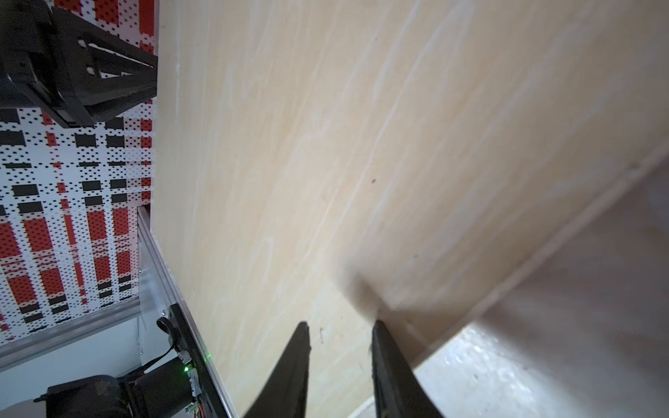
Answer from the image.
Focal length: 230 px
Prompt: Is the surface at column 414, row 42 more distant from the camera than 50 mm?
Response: Yes

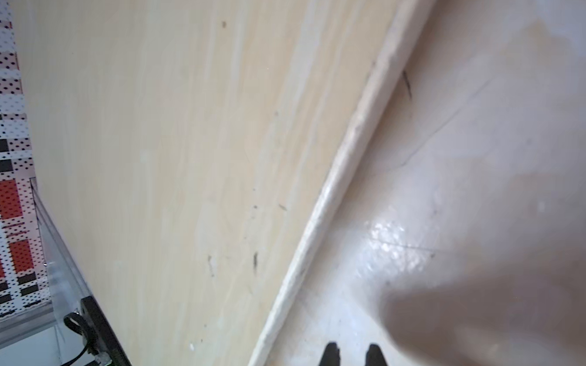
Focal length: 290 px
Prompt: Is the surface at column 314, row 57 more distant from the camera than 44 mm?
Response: Yes

